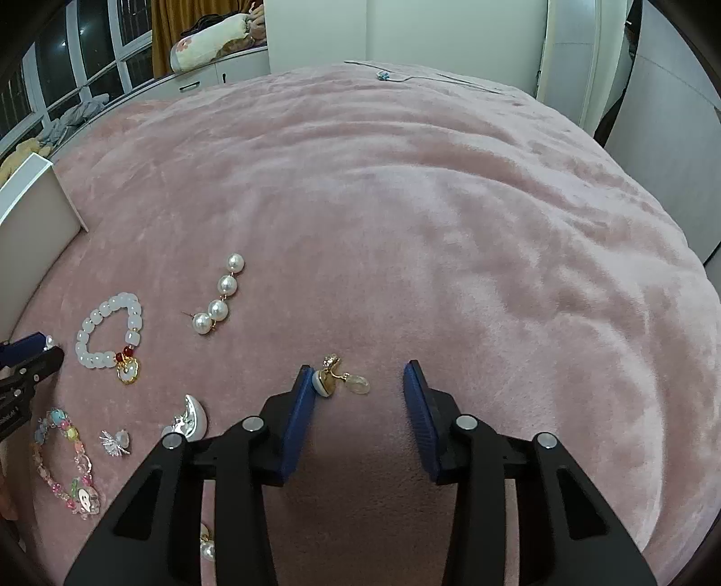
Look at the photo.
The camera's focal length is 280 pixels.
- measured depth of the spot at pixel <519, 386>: 10.9 centimetres
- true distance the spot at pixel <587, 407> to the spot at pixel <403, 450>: 9.6 centimetres
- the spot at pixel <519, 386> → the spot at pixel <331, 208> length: 15.2 centimetres
